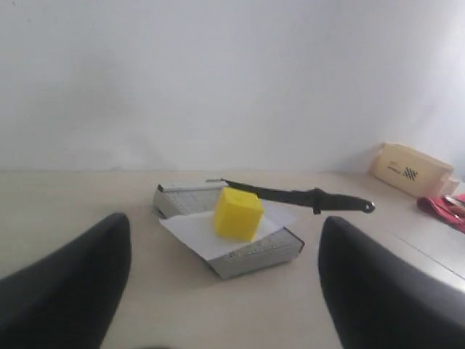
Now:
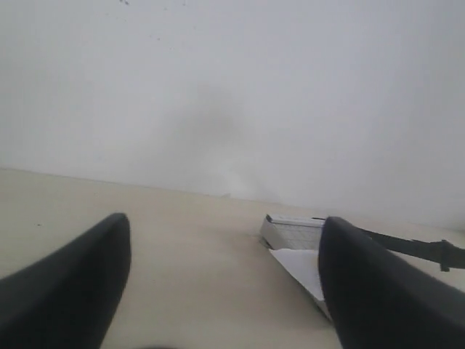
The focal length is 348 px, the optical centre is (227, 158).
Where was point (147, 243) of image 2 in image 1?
[19, 235]
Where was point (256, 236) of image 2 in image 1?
[149, 207]
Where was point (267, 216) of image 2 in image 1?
[159, 186]
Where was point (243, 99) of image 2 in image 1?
[120, 64]
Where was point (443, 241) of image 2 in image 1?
[316, 188]
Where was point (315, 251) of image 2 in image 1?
[209, 213]
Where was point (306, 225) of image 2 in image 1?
[200, 188]
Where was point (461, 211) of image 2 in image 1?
[336, 157]
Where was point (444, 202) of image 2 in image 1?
[322, 150]
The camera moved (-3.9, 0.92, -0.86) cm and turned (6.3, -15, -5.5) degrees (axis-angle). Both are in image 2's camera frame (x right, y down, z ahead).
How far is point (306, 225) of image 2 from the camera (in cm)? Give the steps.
In image 1: (200, 188)
Lens distortion: small
Without the rotation = (200, 188) rotated by (-6.3, 15, 5.5) degrees = (287, 230)
Shift in x = 287 - 306 = -19 px
Pixels from centre = 287 - 227 = 60 px
Depth = (focal length · move right - pixels from centre · move ahead) / shift = (348 · (-3.9) - 60 · (-0.86)) / (-19) = (-1357.2 - (-51.6)) / (-19) = -1305.6 / (-19) = 68.7 cm
